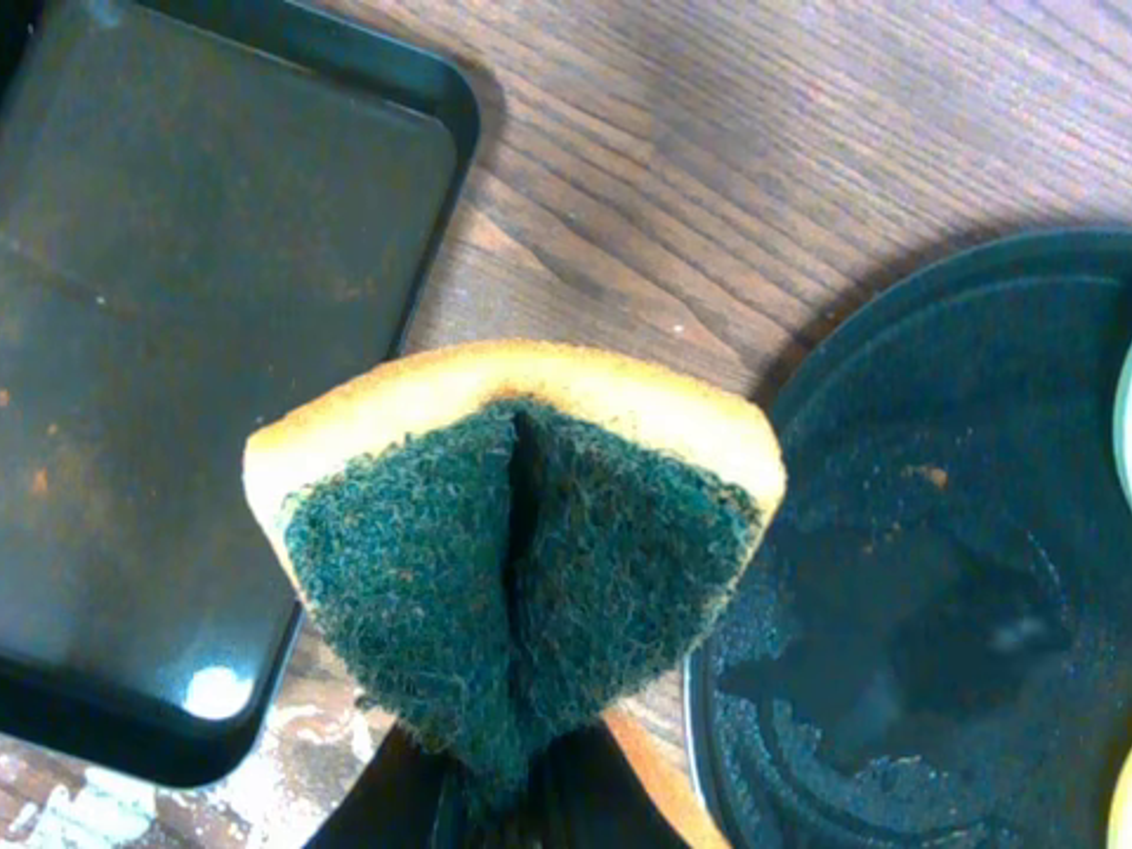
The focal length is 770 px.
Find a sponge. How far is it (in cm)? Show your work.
Location: (520, 494)
Edges: (397, 361), (665, 669)
Size in pixels = √((665 - 397)² + (669 - 361)²) = 408 px
True size ≈ 3.7 cm
Depth = focal length · true size / size in pixels = 770 · 3.7 / 408 = 7.0 cm
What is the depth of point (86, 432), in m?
0.292
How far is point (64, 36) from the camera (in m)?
0.295
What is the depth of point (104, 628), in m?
0.291
